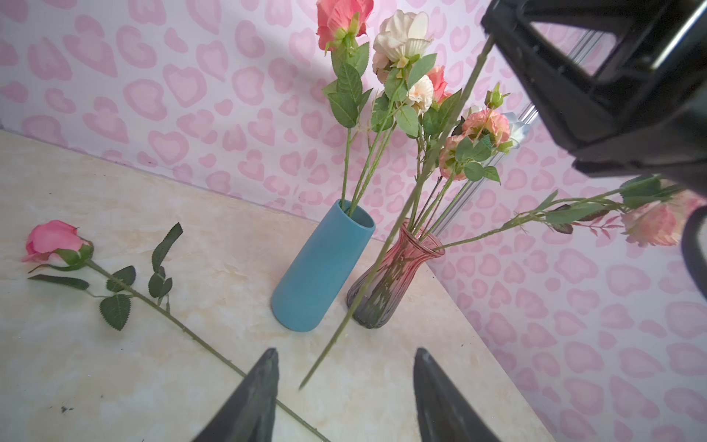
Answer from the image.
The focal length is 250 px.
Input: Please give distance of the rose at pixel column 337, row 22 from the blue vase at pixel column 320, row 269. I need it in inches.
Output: 12.6
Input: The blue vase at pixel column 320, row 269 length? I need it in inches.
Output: 8.7
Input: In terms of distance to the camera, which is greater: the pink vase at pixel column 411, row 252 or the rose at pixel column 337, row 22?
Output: pink vase
